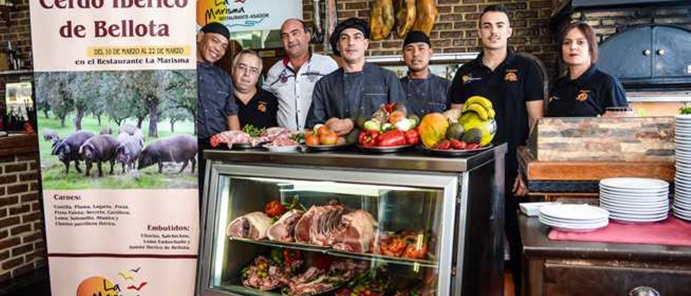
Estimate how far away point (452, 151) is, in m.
2.088
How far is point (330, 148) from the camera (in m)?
2.385
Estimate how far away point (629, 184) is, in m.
1.844
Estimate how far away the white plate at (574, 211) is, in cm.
175.1
